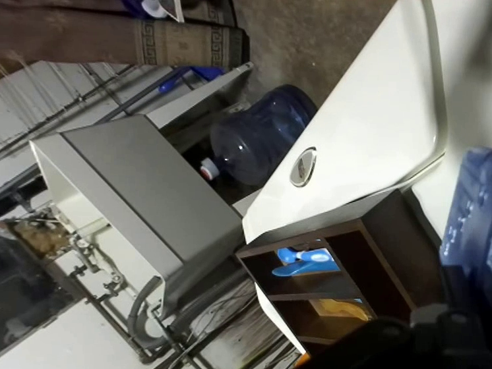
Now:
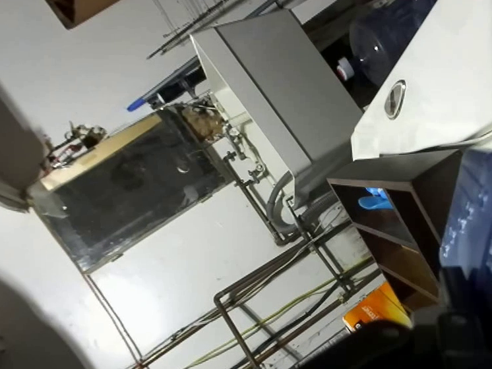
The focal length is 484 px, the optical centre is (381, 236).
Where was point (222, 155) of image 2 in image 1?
[68, 271]
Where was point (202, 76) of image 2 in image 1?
[41, 187]
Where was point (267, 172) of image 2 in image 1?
[126, 284]
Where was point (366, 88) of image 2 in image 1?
[229, 189]
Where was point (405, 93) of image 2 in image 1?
[317, 158]
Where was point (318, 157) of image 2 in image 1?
[191, 256]
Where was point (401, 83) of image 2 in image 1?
[312, 149]
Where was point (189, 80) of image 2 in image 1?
[23, 193]
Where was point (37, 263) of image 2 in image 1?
out of view
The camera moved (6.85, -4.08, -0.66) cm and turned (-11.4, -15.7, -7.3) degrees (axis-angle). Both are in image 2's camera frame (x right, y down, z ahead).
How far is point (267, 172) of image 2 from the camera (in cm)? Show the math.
Match in image 1: (126, 284)
Lens distortion: small
Corrected for the turn = (126, 284) rotated by (11.4, 15.7, 7.3) degrees = (279, 165)
Disparity in x = 279 - 267 = 12 px
Pixels from centre = 279 - 381 = -102 px
Depth = (focal length * move right - pixels from centre * move ahead) / disparity = (484 * 6.85 - (-102) * (-0.66)) / 12 = (3315.4 - 67.32) / 12 = 3248.08 / 12 = 270.7 cm
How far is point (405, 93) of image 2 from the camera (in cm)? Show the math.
Match in image 1: (317, 158)
Lens distortion: small
Corrected for the turn = (317, 158) rotated by (11.4, 15.7, 7.3) degrees = (468, 54)
Disparity in x = 468 - 405 = 63 px
Pixels from centre = 468 - 381 = 87 px
Depth = (focal length * move right - pixels from centre * move ahead) / disparity = (484 * 6.85 - 87 * (-0.66)) / 63 = (3315.4 - (-57.42)) / 63 = 3372.82 / 63 = 53.5 cm
